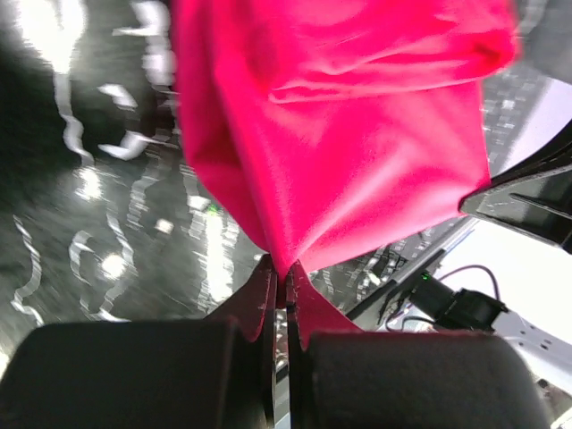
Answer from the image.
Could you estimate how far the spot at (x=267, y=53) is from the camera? It's 13.2 centimetres away.
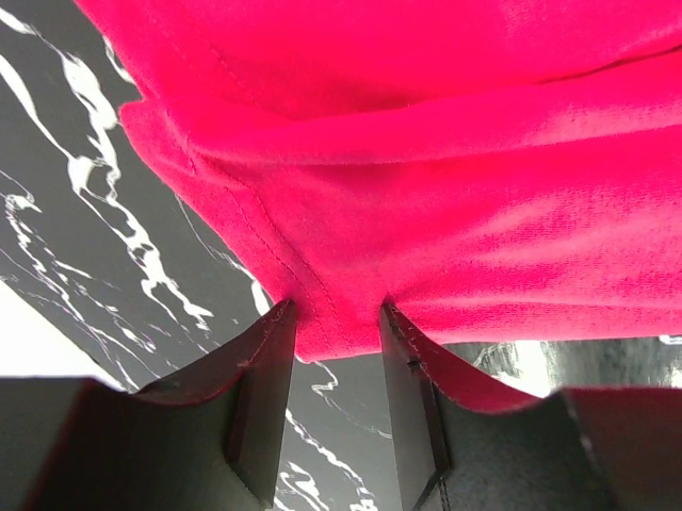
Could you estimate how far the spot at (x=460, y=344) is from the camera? It's 15.2 centimetres away.
